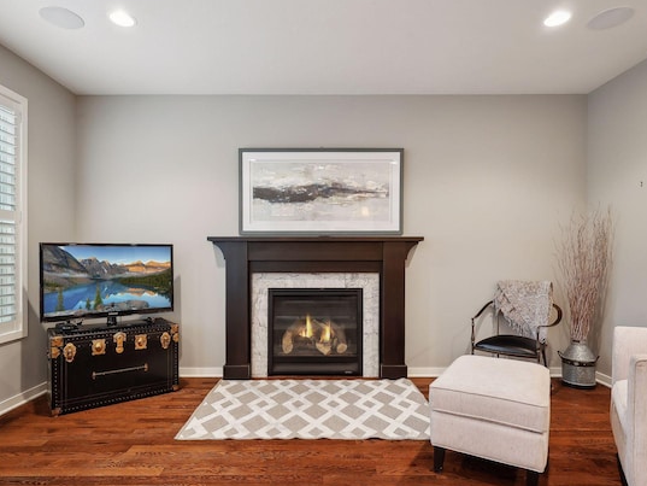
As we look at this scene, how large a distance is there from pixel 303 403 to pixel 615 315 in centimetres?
275

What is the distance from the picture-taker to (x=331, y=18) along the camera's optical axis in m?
2.27

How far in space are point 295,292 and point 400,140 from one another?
1.74 m

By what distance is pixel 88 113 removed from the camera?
3353 mm

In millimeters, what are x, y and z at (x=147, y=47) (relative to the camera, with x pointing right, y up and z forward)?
(-1268, 1405, 2583)

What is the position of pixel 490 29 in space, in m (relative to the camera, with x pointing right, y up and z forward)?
(1.10, 1.40, 2.39)

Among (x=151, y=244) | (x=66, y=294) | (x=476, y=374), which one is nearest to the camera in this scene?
(x=476, y=374)

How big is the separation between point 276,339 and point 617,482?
8.27 ft

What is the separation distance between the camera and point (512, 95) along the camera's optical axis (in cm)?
342

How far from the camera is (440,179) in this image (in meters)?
3.42

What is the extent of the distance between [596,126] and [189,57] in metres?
3.56

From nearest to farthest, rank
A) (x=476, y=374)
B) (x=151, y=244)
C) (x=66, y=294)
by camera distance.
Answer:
(x=476, y=374)
(x=66, y=294)
(x=151, y=244)

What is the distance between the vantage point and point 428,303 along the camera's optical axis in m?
3.41

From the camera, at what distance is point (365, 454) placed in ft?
6.89

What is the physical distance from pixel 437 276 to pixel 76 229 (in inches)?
135

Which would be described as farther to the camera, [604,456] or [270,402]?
[270,402]

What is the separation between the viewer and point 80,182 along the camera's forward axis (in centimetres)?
334

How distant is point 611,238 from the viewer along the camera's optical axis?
316cm

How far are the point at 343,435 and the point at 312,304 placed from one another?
1.36 meters

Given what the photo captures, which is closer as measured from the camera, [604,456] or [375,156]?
[604,456]

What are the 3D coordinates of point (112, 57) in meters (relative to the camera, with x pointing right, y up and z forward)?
(-1.60, 1.40, 2.71)

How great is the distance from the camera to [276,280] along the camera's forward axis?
11.0 ft
